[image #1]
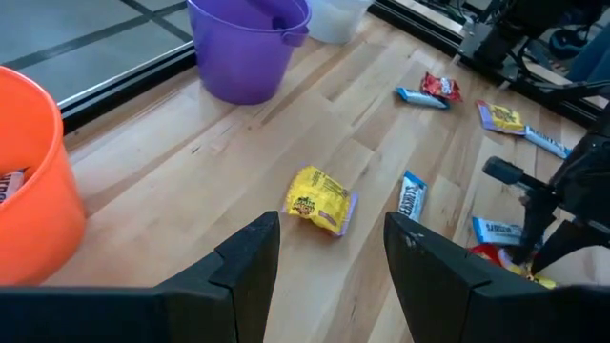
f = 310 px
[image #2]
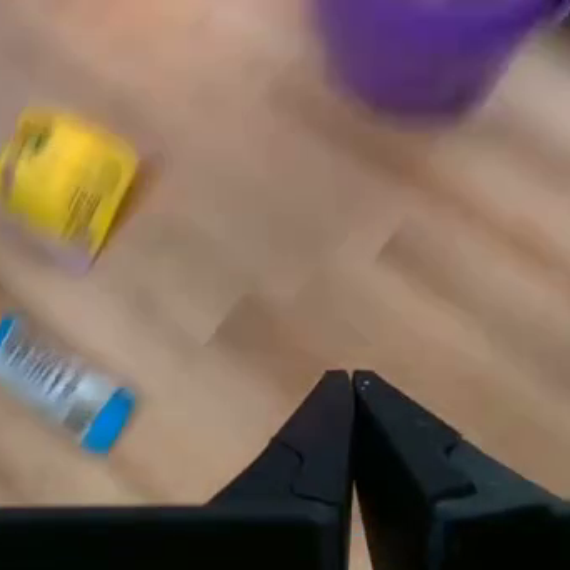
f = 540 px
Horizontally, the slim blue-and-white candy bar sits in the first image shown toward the right.
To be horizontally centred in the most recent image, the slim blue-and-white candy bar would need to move right.
